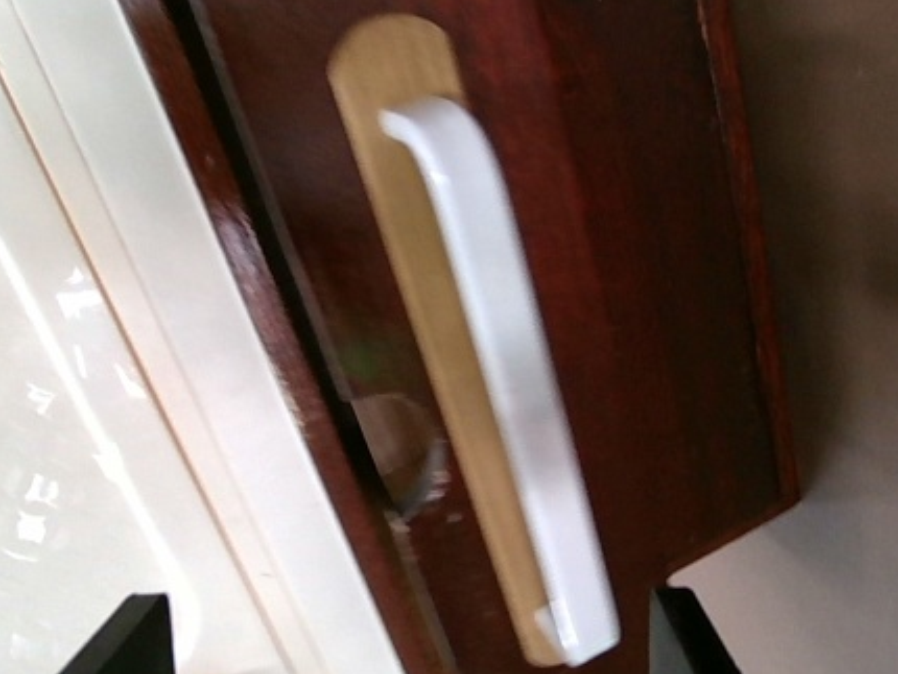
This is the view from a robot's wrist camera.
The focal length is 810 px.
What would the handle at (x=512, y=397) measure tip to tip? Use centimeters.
Approximately 18.2 cm

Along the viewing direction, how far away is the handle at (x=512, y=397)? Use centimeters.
Approximately 19.6 cm

